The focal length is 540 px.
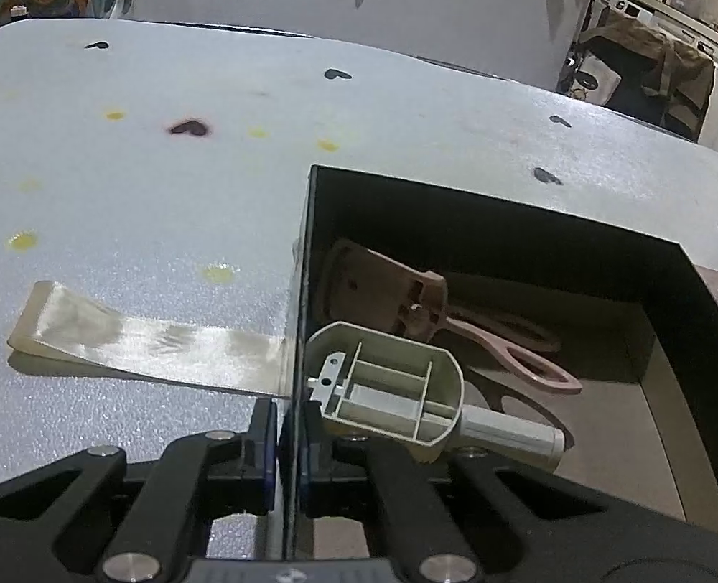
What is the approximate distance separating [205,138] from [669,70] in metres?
1.340

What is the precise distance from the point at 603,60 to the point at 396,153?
113.3cm

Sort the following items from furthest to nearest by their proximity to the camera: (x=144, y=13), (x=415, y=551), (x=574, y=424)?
(x=144, y=13)
(x=574, y=424)
(x=415, y=551)

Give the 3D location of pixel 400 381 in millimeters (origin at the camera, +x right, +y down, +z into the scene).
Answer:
(16, 35, 206)

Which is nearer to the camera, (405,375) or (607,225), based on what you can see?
(405,375)

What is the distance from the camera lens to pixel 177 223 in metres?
0.274

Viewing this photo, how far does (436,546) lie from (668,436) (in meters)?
0.223

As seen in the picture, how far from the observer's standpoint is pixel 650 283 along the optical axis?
25.6cm

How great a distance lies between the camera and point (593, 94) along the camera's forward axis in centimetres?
123.2

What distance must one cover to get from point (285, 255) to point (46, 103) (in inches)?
10.11

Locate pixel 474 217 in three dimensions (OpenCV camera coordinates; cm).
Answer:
(5.1, -3.2, 23.1)

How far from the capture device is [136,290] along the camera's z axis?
0.232 m

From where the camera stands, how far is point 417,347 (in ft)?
0.681

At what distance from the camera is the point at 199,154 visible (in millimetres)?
333

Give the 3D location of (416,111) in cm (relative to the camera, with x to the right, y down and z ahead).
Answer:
(5.4, -16.1, 46.4)

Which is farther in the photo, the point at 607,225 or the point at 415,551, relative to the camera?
the point at 607,225

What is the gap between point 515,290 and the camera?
25.7cm

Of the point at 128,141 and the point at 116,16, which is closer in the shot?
the point at 128,141

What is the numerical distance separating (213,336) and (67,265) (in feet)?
0.281

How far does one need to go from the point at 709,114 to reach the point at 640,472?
2344 millimetres

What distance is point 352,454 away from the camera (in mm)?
96

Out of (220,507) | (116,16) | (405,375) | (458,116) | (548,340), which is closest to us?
(220,507)

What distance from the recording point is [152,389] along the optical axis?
195 millimetres
